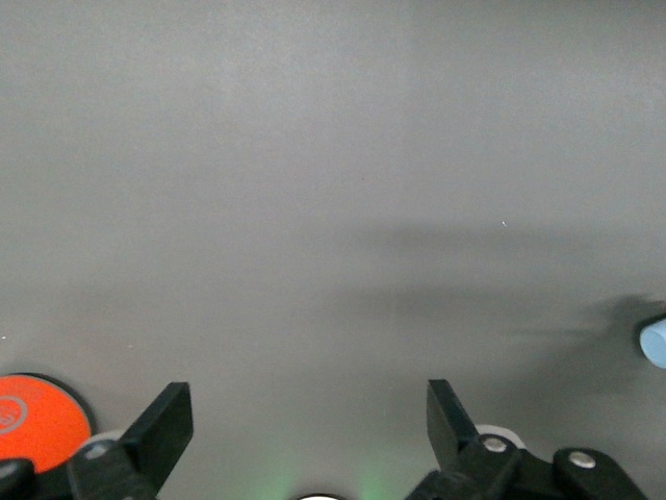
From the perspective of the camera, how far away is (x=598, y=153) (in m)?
0.49

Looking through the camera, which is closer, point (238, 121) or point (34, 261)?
point (238, 121)

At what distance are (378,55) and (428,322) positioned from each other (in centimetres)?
34.5

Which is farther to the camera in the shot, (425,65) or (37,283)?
(37,283)

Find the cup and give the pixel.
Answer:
(654, 343)

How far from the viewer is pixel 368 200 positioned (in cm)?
51.1

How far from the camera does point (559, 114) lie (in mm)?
477

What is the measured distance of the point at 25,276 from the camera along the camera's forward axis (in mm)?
545

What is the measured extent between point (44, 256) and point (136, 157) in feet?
0.63

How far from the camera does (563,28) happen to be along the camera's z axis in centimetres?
45.1

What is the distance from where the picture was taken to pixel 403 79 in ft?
1.54

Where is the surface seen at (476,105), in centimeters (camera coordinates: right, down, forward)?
(16.6, -17.6, 47.6)

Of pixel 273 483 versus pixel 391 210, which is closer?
pixel 391 210

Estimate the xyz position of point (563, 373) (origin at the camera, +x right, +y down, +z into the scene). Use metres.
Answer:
(0.325, 0.170, 0.572)

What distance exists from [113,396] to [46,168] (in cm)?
33.4

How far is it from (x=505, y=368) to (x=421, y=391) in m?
0.12

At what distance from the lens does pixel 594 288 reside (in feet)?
1.76

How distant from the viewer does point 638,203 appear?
0.50 m
